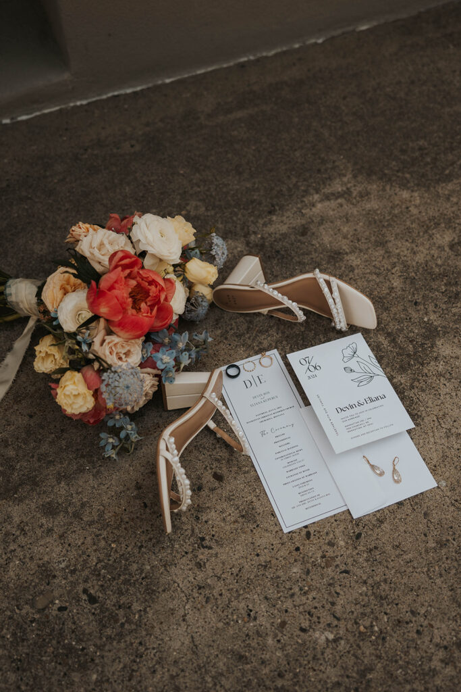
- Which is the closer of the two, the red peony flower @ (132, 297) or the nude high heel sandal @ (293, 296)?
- The red peony flower
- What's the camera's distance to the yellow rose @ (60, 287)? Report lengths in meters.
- About 1.112 m
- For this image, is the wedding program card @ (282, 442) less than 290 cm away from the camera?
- Yes
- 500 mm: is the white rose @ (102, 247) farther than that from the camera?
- Yes
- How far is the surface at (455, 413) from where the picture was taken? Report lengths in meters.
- About 1.257 m
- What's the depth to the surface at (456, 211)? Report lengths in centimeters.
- About 146.4 cm
